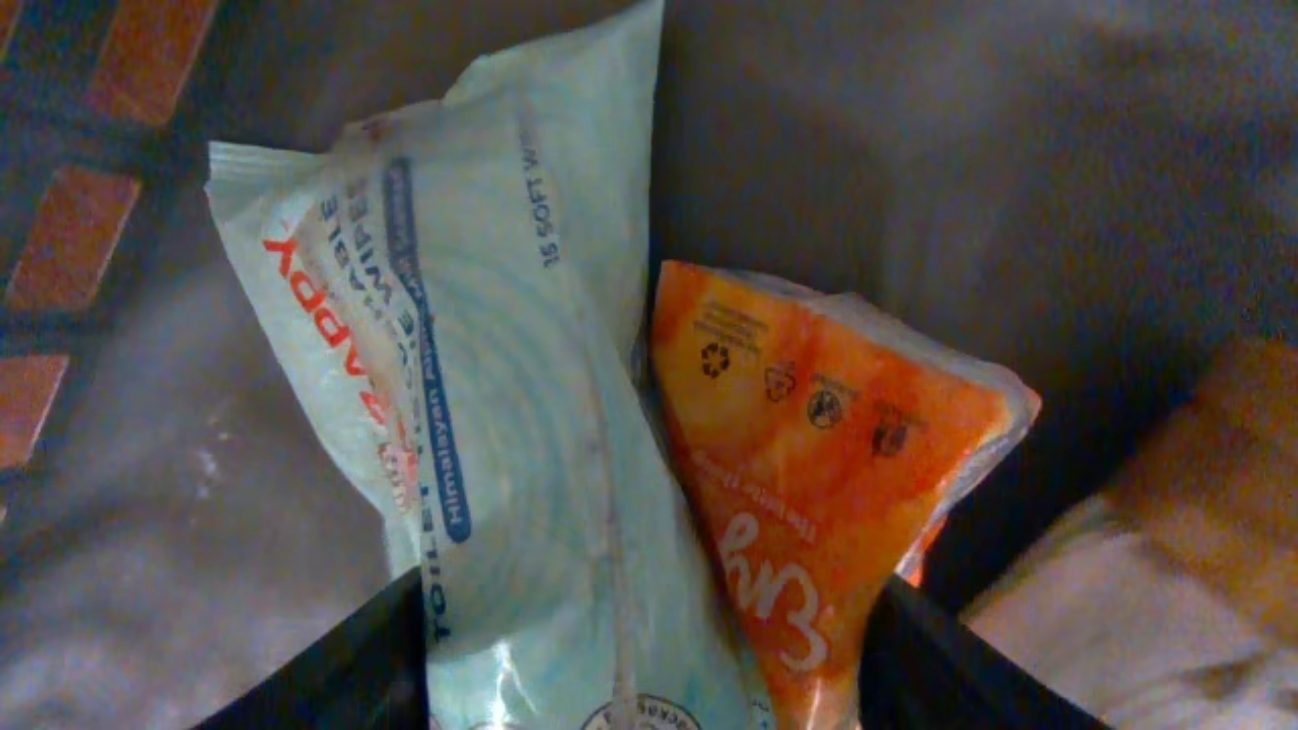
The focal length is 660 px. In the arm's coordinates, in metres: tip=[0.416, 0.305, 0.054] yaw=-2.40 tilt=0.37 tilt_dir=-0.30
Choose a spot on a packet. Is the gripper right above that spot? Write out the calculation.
Packet: at (840, 424)
Going straight down, the gripper lands at: (644, 599)
Offset right in the image ~ 0.026 m
Offset up in the image ~ 0.028 m
Image right, in the arm's axes = (cos(yaw), sin(yaw)) = (cos(-2.40), sin(-2.40)) = (-0.737, -0.675)
Image up, in the arm's axes = (-sin(yaw), cos(yaw)) = (0.675, -0.737)
Move = offset right * image right + offset up * image up = 0.026 * (-0.737, -0.675) + 0.028 * (0.675, -0.737) = (0.000, -0.038) m
Goal = tip + move = (0.416, 0.305) + (0.000, -0.038) = (0.416, 0.267) m
Distance to move = sqrt(0.000**2 + (-0.038)**2) = 0.038 m
Lined up (within 0.02 m)? 0.038 >= 0.02, so no
